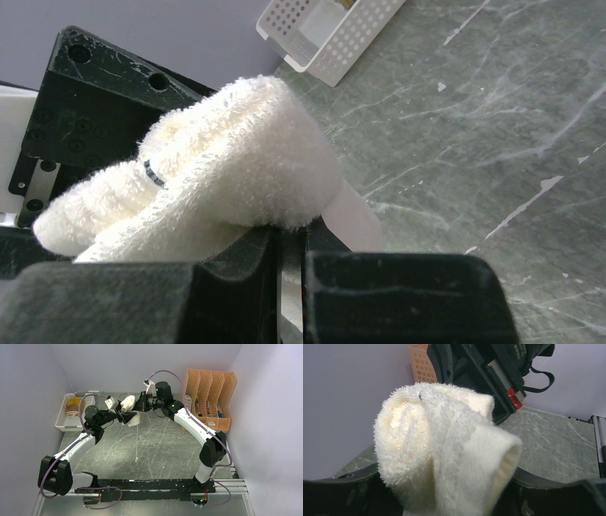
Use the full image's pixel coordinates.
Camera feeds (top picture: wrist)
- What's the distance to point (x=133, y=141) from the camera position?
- 158 mm
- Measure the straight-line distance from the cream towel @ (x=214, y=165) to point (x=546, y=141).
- 376 mm
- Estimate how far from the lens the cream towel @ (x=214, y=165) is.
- 93 mm
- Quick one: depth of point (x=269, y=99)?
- 100 mm
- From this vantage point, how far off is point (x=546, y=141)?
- 334 mm
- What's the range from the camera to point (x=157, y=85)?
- 145 mm
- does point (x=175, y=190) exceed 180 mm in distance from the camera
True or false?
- false
